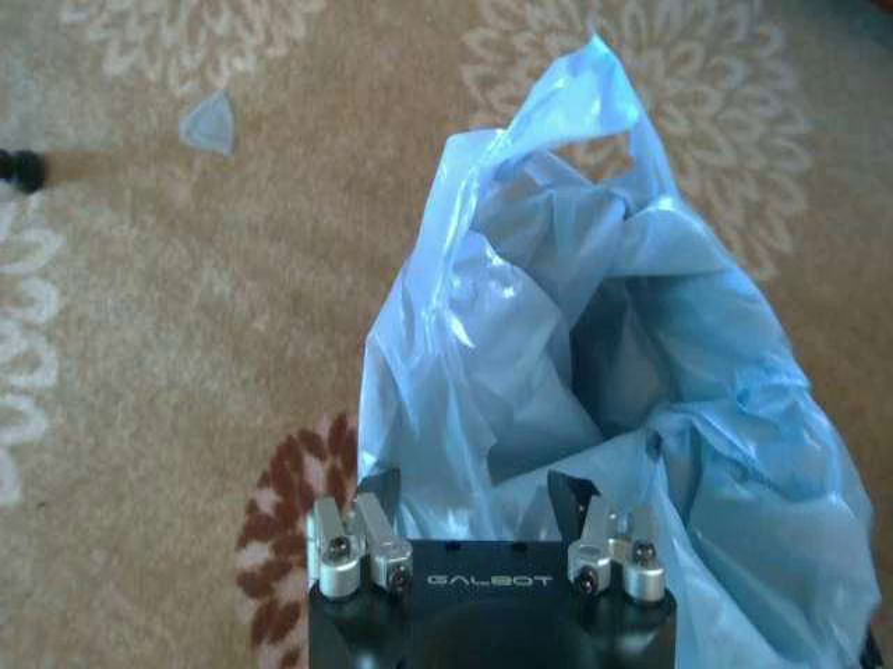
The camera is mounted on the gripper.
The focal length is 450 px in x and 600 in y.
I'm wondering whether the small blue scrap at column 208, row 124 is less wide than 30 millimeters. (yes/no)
No
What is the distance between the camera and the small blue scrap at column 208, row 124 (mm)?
Approx. 493 millimeters
